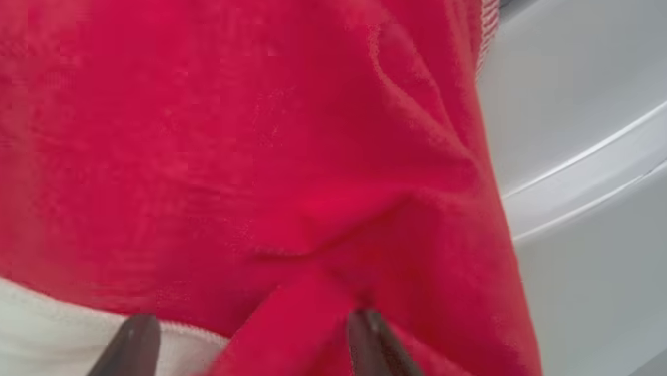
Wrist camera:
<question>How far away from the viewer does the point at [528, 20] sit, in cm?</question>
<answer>Approx. 14.6 centimeters</answer>
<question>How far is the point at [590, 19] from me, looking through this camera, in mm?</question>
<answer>Approx. 149 millimeters</answer>
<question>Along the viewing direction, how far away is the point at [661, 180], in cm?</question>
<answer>Approx. 17.6 centimeters</answer>
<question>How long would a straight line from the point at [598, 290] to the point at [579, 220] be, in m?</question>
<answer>Approx. 0.056 meters</answer>
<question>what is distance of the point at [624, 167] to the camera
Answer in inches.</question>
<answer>Approx. 6.8 inches</answer>
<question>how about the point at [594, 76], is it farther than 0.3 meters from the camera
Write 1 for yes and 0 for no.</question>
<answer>0</answer>
